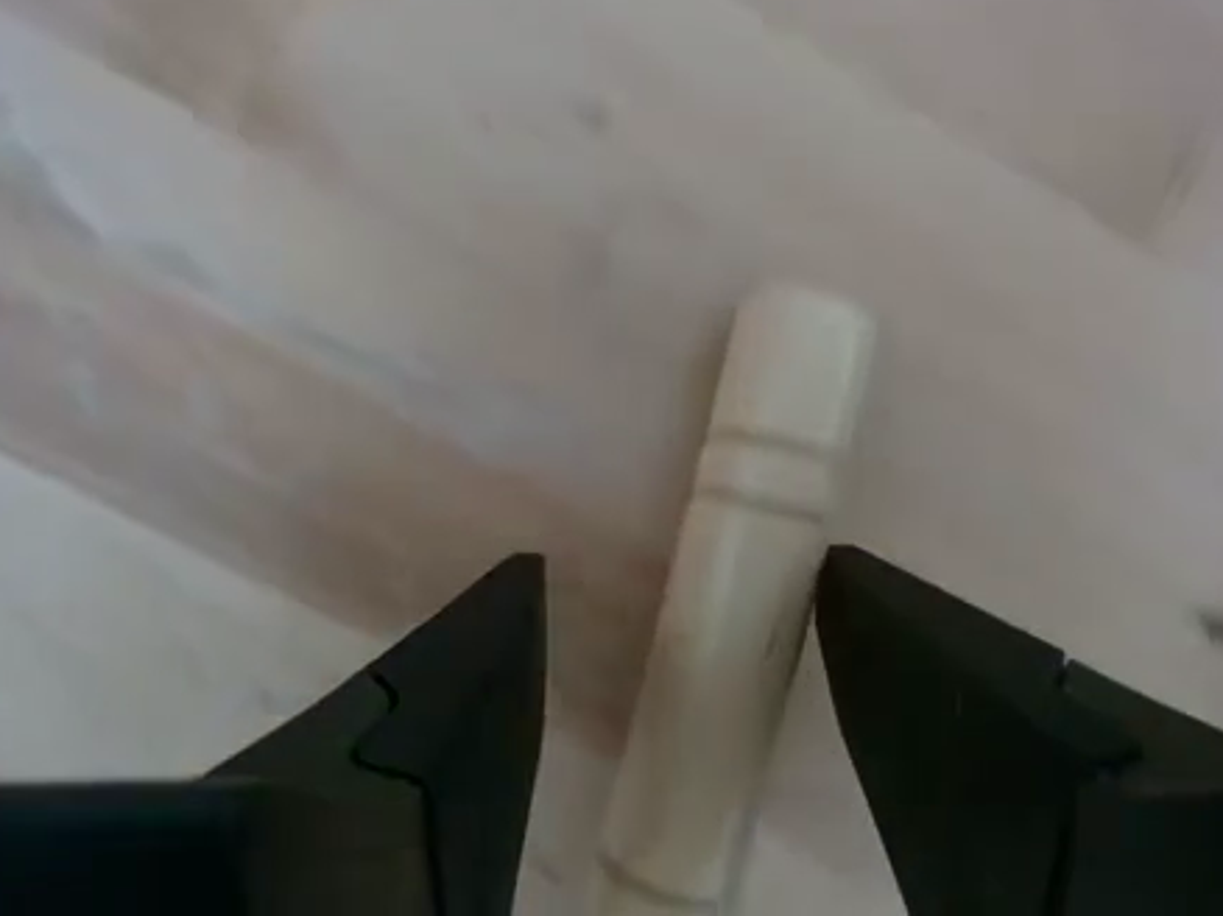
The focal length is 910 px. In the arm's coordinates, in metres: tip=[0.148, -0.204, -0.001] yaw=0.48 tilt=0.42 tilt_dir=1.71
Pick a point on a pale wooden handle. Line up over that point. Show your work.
Pale wooden handle: pixel (752, 568)
Where the gripper would land: (674, 580)
Gap right in the picture ≈ 0.006 m
Gap up in the picture ≈ 0.003 m
Picture right, in the arm's axes = (cos(yaw), sin(yaw)) = (cos(0.48), sin(0.48)) = (0.887, 0.462)
Picture up, in the arm's axes = (-sin(yaw), cos(yaw)) = (-0.462, 0.887)
Move = gap right × picture right + gap up × picture up = 0.006 × (0.887, 0.462) + 0.003 × (-0.462, 0.887) = (0.004, 0.005) m
Goal = tip + move = (0.148, -0.204) + (0.004, 0.005) = (0.152, -0.199) m
Distance to move = √(0.004² + 0.005²) = 0.006 m
Lined up before moving (within 0.02 m)? 0.006 < 0.02, so yes
